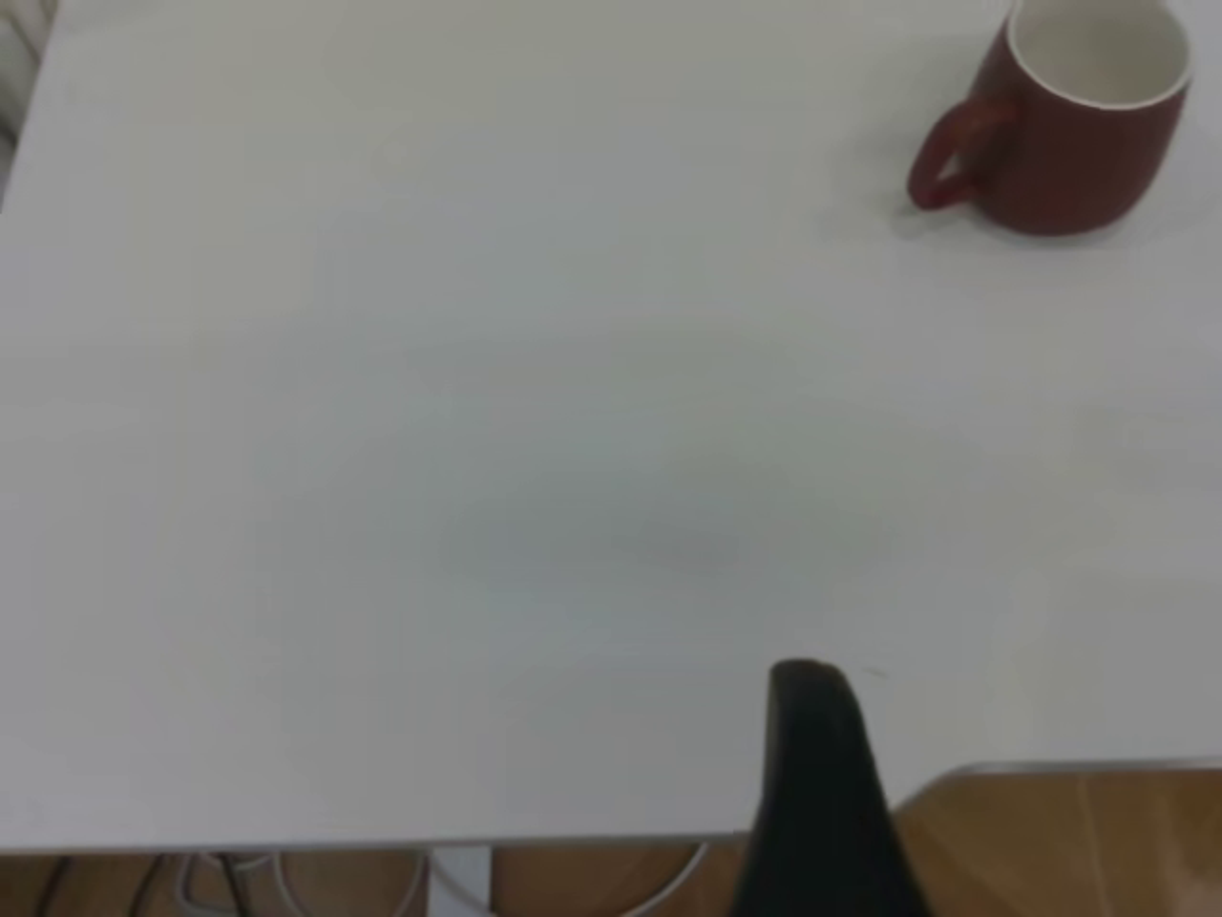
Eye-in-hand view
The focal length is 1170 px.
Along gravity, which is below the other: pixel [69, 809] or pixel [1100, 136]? Pixel [69, 809].
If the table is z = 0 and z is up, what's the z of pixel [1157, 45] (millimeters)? Roughly 71 mm.
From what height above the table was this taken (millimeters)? Roughly 471 mm.
